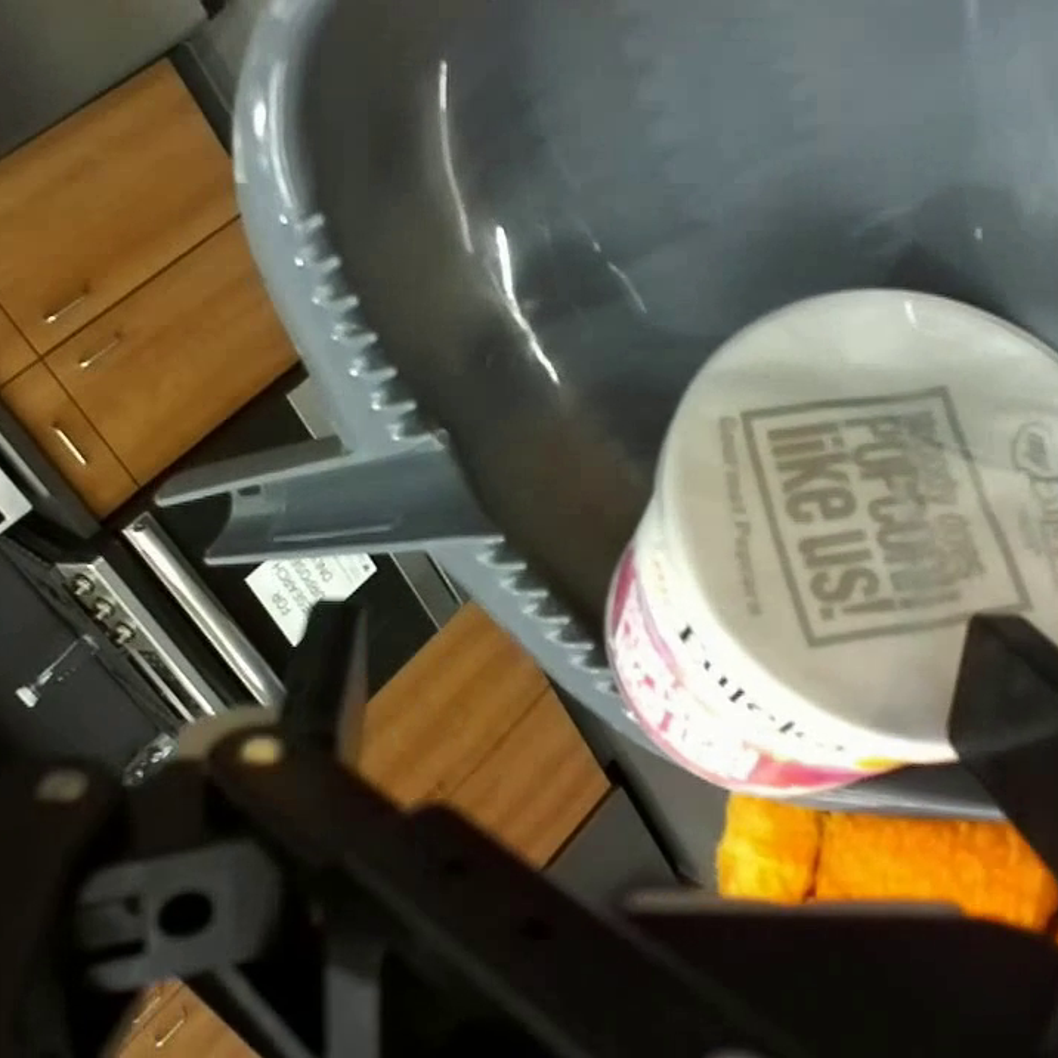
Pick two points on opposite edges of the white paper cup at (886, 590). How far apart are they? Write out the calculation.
Physical span ≈ 8.2 cm
Edges: (820, 297), (925, 764)
Apparent span = sqrt((925 - 820)^2 + (764 - 297)^2) = 479 px
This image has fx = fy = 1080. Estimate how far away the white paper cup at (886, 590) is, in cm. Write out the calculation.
Depth = focal length * physical span / apparent span = 1080 * 8.2 / 479 = 18.5 cm
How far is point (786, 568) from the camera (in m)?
0.172
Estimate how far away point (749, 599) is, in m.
0.169
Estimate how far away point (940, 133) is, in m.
0.191
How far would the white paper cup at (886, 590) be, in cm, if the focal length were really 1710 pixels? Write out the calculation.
Depth = focal length * physical span / apparent span = 1710 * 8.2 / 479 = 29.3 cm
